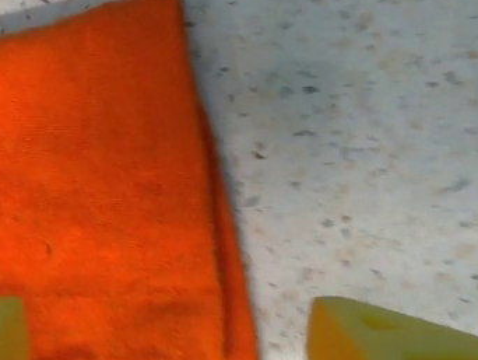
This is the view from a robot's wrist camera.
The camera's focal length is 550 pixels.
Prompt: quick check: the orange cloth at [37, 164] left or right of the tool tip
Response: Left!

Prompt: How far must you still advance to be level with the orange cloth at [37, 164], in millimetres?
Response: That'd be 71 mm.

